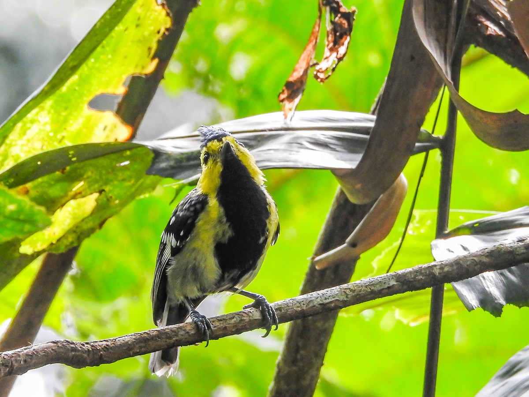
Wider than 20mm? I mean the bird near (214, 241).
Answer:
Yes.
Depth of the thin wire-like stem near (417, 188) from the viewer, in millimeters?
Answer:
I'd say 383mm.
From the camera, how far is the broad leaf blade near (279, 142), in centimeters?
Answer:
It's 40.0cm away.
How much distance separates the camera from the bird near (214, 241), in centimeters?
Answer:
41.8cm or so.
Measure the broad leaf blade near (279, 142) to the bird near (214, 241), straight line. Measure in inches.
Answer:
Roughly 2.5in in a straight line.
